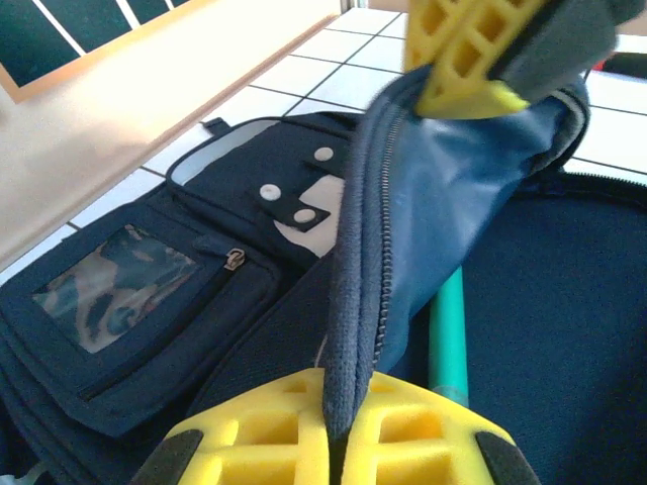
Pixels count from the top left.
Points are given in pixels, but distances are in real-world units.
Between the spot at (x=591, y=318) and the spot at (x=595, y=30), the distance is 0.14 meters.
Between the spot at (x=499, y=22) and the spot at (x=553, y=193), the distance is 0.17 meters.
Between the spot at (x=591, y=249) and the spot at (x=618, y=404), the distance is 0.09 meters.
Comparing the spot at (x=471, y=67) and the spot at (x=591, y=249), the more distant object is the spot at (x=591, y=249).
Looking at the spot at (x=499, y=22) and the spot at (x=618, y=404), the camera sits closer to the spot at (x=499, y=22).
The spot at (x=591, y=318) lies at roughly 0.19 meters from the camera.
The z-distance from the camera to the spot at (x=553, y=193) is 0.25 meters.
